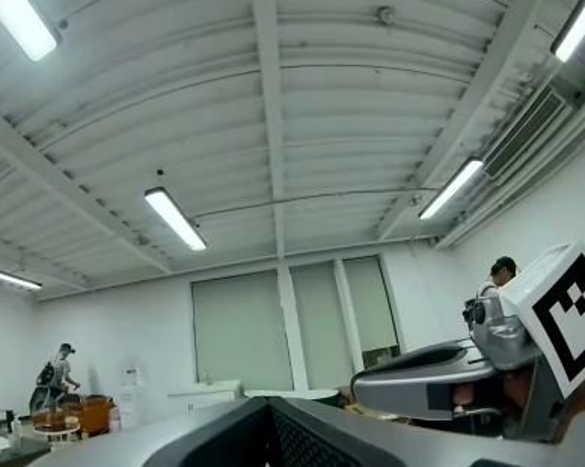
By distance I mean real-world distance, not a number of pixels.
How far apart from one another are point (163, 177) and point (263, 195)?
1.097 m

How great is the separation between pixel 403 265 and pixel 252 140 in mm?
3272

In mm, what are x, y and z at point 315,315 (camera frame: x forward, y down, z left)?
(3593, 1340, -407)

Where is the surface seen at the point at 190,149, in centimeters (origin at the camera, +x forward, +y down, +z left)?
(185.9, -75.2, 85.2)

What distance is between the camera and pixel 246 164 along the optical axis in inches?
86.32

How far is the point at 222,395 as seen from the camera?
2438 millimetres

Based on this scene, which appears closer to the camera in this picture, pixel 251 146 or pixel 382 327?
pixel 251 146

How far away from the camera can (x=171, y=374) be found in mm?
2885

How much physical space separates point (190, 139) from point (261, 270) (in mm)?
2516

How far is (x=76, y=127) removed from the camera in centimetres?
126.4

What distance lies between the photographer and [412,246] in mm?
4051

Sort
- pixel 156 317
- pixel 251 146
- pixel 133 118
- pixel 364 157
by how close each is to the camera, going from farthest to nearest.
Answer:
pixel 156 317
pixel 364 157
pixel 251 146
pixel 133 118

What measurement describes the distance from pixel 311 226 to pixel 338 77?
2192mm

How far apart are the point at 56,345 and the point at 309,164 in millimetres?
5591

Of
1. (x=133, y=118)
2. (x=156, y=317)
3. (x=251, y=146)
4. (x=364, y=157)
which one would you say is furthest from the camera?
(x=156, y=317)

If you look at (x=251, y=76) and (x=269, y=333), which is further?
(x=269, y=333)

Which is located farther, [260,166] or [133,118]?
[260,166]

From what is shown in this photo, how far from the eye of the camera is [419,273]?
3810mm

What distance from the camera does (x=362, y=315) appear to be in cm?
357.9

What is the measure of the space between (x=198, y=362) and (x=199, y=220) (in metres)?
2.286

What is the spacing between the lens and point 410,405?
0.118 m

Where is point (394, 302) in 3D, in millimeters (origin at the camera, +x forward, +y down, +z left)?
(3584, 1089, -1727)

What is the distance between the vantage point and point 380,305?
366.6cm
